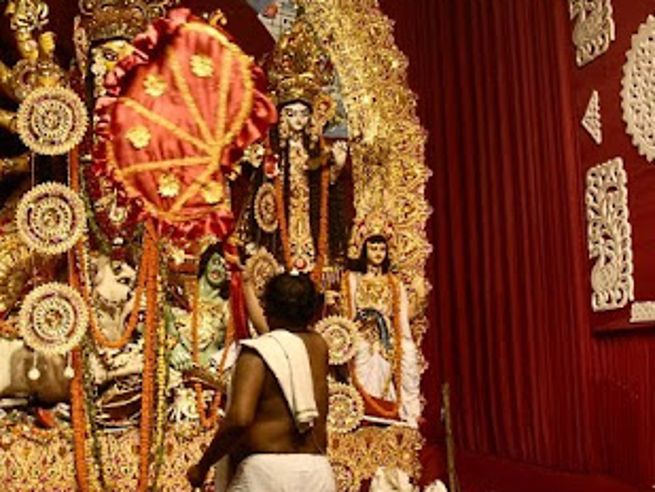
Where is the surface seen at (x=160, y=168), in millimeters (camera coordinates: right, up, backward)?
(-878, 405, -5193)

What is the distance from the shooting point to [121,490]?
529cm

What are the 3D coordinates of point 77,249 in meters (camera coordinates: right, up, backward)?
(-1.36, -0.02, -5.34)

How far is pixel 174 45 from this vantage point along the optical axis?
17.2 feet

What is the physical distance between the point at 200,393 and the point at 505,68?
2944 millimetres

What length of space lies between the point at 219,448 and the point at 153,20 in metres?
3.20

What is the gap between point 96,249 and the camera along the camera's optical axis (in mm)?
5775

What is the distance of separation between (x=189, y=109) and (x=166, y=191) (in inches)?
18.4

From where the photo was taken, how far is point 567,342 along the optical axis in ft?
20.1

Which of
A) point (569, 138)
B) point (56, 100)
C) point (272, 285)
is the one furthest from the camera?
point (569, 138)

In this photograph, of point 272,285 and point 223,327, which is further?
point 223,327

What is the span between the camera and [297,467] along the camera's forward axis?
10.2 feet

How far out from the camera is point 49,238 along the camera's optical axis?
5.06 metres

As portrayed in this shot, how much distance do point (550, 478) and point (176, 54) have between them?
3.32 metres

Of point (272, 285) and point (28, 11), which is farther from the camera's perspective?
point (28, 11)

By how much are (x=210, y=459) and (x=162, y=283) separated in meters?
2.45

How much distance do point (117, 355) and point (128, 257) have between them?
714 millimetres

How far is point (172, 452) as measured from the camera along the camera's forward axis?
545cm

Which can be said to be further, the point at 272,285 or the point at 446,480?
the point at 446,480

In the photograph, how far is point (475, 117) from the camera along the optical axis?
23.3 feet

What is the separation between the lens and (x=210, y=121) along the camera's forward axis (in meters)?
5.31

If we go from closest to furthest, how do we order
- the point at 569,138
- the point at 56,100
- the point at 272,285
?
1. the point at 272,285
2. the point at 56,100
3. the point at 569,138

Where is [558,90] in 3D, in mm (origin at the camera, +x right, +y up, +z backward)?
(1383, 940, -6230)
